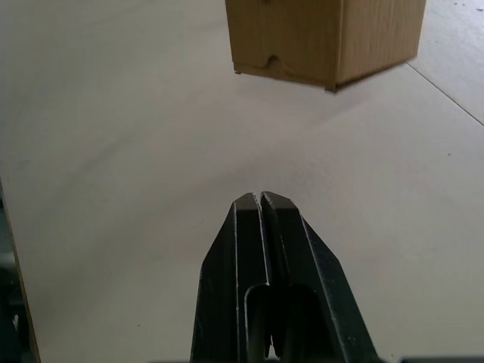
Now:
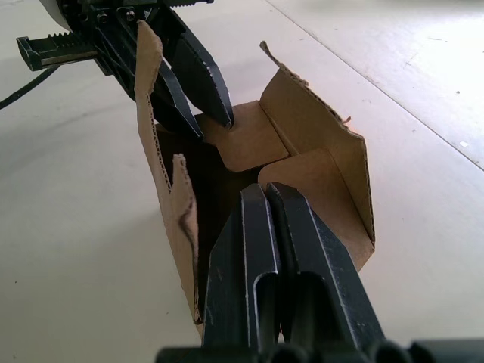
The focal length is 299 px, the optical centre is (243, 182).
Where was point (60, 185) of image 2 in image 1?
[125, 96]
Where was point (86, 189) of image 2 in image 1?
[148, 98]
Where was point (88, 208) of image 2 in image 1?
[155, 111]
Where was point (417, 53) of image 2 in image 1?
out of view
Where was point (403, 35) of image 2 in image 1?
out of view
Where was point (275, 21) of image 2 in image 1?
out of view
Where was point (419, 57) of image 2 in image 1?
out of view
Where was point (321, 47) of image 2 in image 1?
out of view
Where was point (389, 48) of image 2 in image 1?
out of view
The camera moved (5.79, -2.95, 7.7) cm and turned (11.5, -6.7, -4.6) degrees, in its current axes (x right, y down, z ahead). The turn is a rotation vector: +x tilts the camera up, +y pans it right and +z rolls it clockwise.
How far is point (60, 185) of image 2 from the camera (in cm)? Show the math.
Match in image 1: (125, 96)
Lens distortion: small
Without the rotation = (125, 96) rotated by (-11.5, 6.7, 4.6) degrees = (172, 153)
Shift in x = 172 - 60 = 112 px
Pixels from centre = 172 - 243 = -71 px
Depth = (focal length * move right - pixels from centre * move ahead) / shift = (299 * 5.79 - (-71) * 7.7) / 112 = (1731.21 - (-546.7)) / 112 = 2277.91 / 112 = 20.3 cm
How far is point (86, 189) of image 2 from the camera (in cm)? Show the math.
Match in image 1: (148, 98)
Lens distortion: small
Without the rotation = (148, 98) rotated by (-11.5, 6.7, 4.6) degrees = (192, 156)
Shift in x = 192 - 86 = 106 px
Pixels from centre = 192 - 243 = -51 px
Depth = (focal length * move right - pixels from centre * move ahead) / shift = (299 * 5.79 - (-51) * 7.7) / 106 = (1731.21 - (-392.7)) / 106 = 2123.91 / 106 = 20.0 cm
